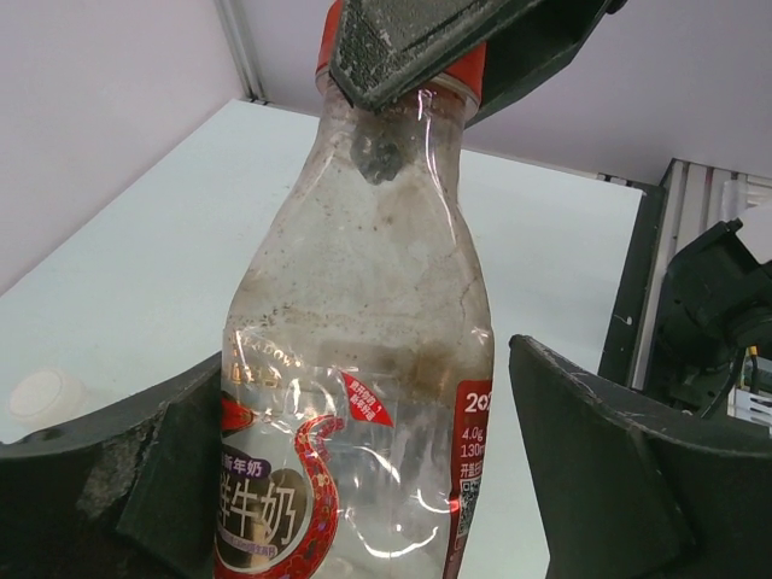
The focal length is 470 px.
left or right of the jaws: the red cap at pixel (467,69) right
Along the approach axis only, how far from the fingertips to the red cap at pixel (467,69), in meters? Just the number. 0.030
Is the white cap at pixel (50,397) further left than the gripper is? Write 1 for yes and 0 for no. 1
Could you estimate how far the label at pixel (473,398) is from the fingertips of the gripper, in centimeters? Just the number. 4.9
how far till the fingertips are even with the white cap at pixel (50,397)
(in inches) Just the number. 1.4
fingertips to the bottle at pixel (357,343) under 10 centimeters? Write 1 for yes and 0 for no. 1
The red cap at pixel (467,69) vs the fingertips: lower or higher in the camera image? higher
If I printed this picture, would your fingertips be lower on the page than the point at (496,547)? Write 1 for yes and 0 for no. 0
